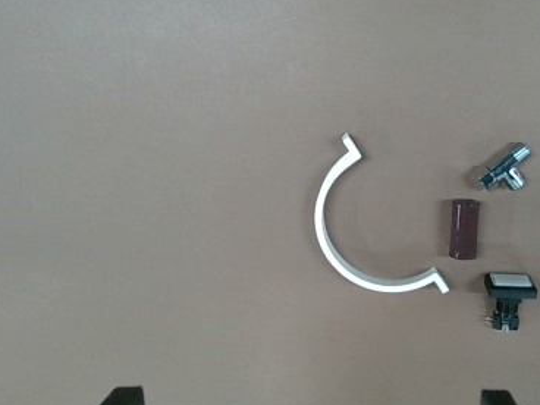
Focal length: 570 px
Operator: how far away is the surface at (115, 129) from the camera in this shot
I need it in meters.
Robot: 0.640
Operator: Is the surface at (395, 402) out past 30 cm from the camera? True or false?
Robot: true
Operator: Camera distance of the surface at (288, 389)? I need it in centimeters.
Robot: 66.8
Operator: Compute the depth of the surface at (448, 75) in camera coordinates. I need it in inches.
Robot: 22.3
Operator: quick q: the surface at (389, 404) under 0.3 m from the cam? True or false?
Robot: false
